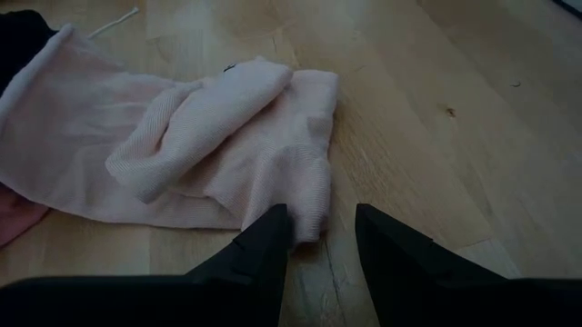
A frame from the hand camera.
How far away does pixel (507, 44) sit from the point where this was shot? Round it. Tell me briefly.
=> Roughly 16 centimetres from the viewpoint.
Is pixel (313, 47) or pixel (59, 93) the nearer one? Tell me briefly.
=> Pixel (59, 93) is the nearer one.
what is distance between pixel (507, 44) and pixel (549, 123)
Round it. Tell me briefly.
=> Roughly 6 centimetres in a straight line.
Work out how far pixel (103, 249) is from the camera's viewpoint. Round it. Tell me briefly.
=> The camera is 12 centimetres from pixel (103, 249).
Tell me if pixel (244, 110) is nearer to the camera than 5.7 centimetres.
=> no
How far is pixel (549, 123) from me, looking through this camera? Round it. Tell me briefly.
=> That's 13 centimetres.
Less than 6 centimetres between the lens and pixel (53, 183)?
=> no
